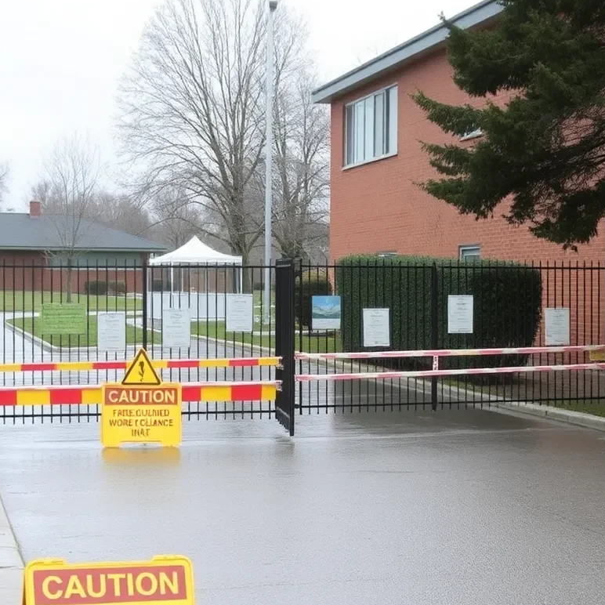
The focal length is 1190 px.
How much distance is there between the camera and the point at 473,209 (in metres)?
15.9

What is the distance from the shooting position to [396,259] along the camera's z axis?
865 inches

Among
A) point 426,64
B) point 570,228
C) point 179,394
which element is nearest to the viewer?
point 179,394

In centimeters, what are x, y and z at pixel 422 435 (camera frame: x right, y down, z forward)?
(141, 157, 1403)

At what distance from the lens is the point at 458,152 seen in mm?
15841

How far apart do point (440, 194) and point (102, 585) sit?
37.0ft

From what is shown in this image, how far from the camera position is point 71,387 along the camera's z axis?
44.4 feet

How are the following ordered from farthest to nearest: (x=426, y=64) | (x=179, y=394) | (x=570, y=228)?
(x=426, y=64) > (x=570, y=228) > (x=179, y=394)

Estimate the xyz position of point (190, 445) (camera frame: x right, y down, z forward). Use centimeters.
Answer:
(-125, 159, 1325)

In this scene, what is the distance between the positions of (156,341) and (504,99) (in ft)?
41.1

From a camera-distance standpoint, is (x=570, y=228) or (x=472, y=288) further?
(x=472, y=288)

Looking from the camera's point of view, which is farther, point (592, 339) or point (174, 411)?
point (592, 339)

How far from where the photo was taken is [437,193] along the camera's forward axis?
1607 centimetres

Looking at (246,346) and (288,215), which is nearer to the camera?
(246,346)

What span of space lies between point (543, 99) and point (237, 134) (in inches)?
1435

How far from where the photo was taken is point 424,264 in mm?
18891

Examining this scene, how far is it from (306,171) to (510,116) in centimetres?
3770

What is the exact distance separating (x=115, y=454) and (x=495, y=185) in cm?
613

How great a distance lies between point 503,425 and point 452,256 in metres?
11.1

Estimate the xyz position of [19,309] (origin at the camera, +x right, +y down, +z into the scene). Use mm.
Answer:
(-12179, 289, 51558)

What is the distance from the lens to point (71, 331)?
1430cm

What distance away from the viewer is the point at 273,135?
52.0 m

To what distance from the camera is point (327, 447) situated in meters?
13.1
